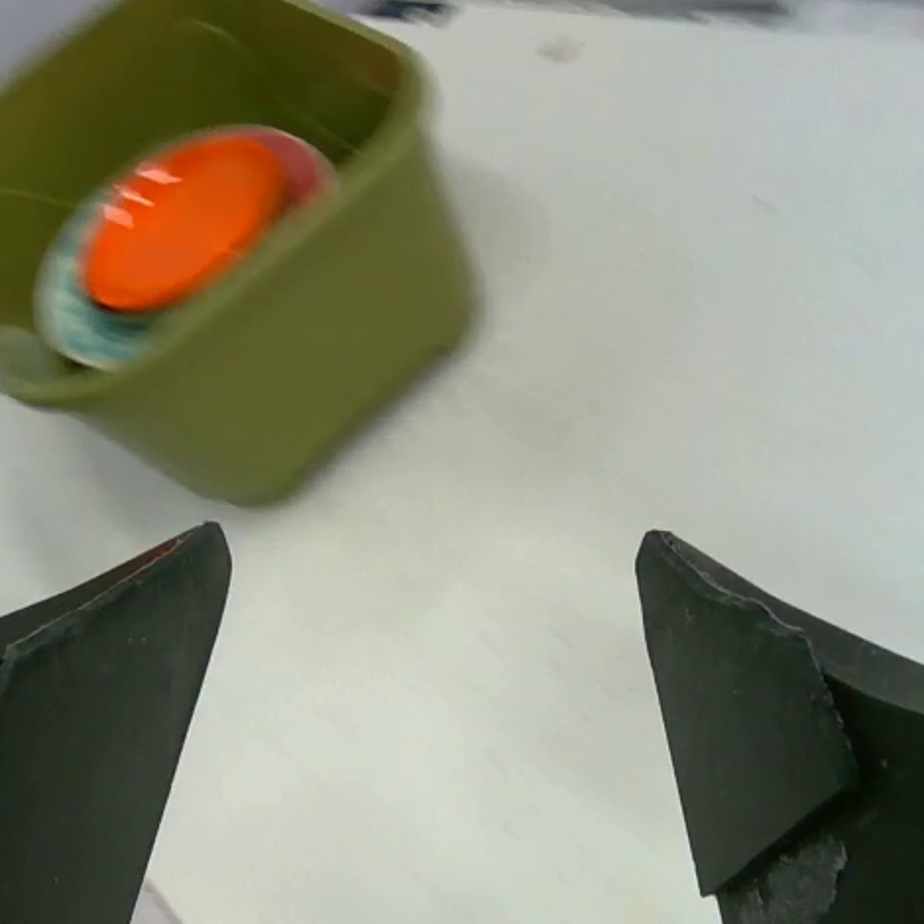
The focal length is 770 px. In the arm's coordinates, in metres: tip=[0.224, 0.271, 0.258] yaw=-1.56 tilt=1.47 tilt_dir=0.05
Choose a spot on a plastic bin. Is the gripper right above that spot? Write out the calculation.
Plastic bin: at (268, 368)
Spot straight below the gripper: (621, 782)
Gap right in the image ~ -0.153 m
Gap up in the image ~ 0.200 m
Image right, in the arm's axes = (cos(yaw), sin(yaw)) = (cos(-1.56), sin(-1.56)) = (0.011, -1.000)
Image up, in the arm's axes = (-sin(yaw), cos(yaw)) = (1.000, 0.011)
Move = gap right * image right + gap up * image up = -0.153 * (0.011, -1.000) + 0.200 * (1.000, 0.011) = (0.198, 0.155) m
New position = tip + move = (0.224, 0.271) + (0.198, 0.155) = (0.422, 0.426) m
Length of the move = sqrt(0.198**2 + 0.155**2) = 0.251 m
Lined up (within 0.02 m)? 0.251 >= 0.02, so no
